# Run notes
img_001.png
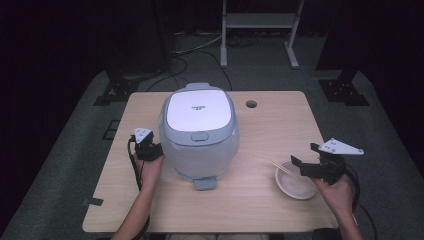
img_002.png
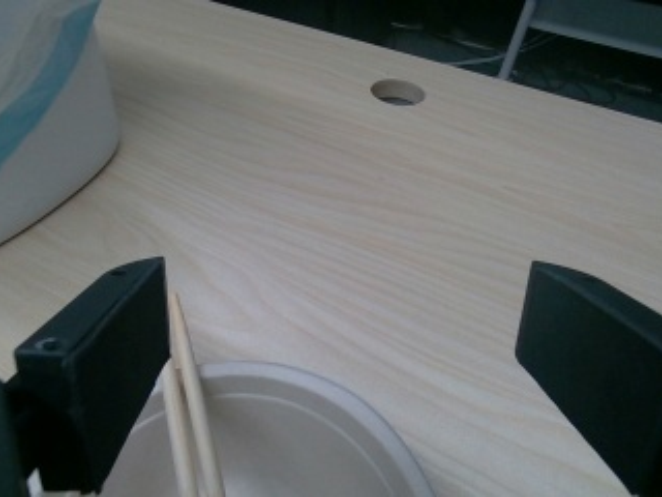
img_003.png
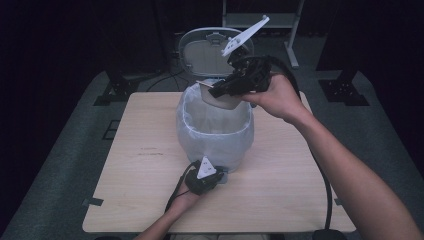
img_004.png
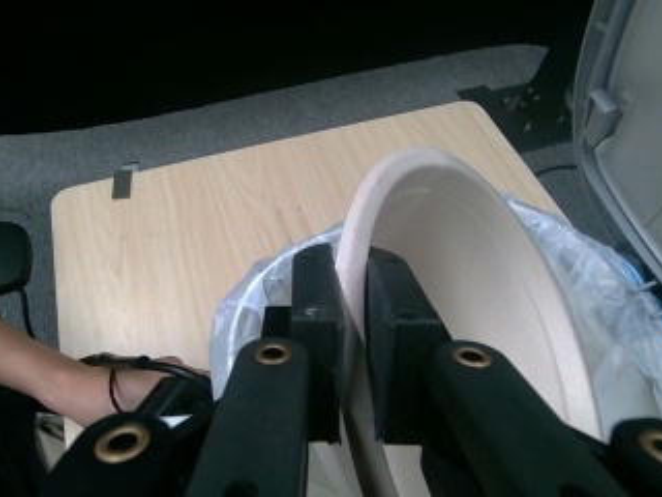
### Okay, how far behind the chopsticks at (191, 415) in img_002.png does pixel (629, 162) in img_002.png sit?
21.5 centimeters.

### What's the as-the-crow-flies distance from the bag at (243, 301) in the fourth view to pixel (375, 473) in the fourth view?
Somewhere around 14.3 centimeters.

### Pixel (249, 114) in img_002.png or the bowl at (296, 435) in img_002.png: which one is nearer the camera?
The bowl at (296, 435) in img_002.png is nearer.

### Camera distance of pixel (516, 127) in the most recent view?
Roughly 166.8 centimeters.

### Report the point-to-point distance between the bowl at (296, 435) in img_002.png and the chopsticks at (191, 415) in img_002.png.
My estimate is 4.0 centimeters.

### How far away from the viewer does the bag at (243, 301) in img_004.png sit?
The depth is 21.5 centimeters.

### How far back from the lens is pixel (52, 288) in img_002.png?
23.1 centimeters from the camera.

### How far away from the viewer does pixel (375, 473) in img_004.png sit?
I'd say 8.3 centimeters.

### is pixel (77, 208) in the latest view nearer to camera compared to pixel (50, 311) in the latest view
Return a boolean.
True

